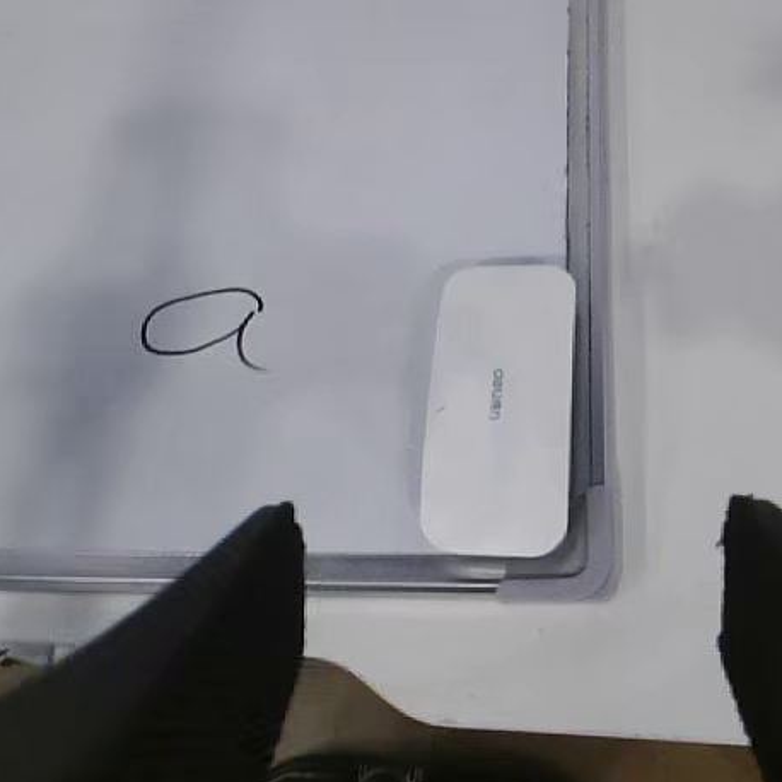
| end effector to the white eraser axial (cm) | 19.7 |
